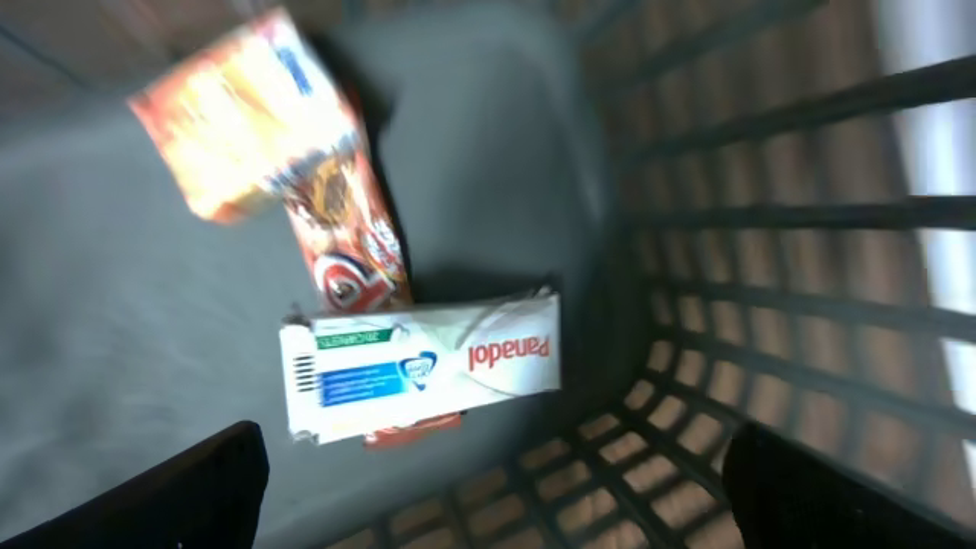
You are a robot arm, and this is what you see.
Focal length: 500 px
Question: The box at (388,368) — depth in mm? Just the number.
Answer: 205

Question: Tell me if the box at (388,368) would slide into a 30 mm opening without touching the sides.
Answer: No

